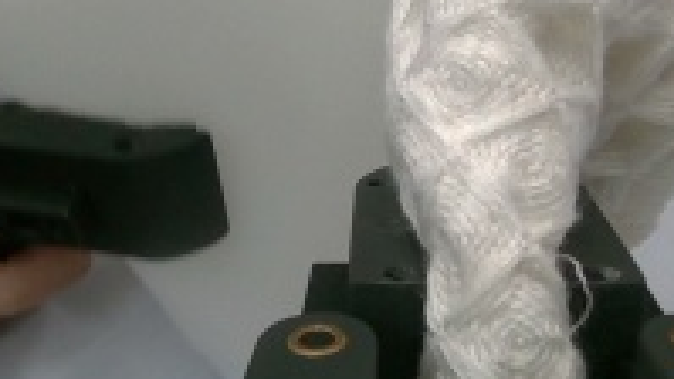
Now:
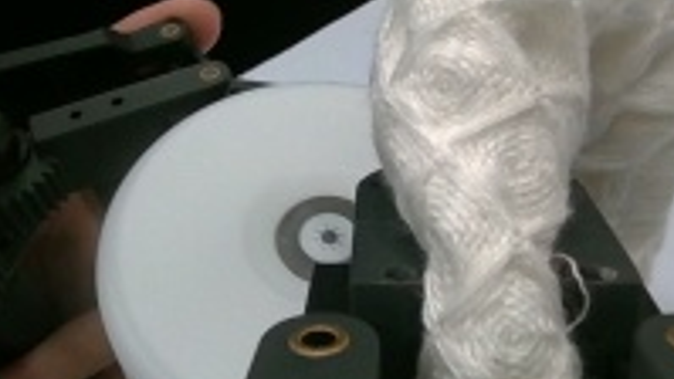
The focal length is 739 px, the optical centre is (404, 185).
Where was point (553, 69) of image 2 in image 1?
moved
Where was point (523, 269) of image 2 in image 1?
moved
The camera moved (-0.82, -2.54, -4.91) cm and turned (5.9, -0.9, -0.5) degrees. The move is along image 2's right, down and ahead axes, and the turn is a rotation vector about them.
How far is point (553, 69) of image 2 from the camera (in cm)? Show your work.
Same point in image 1: it moved, so can't triangulate
Depth by eye: about 7.7 cm
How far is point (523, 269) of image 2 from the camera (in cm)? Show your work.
Same point in image 1: it moved, so can't triangulate
Depth by eye: about 7.0 cm
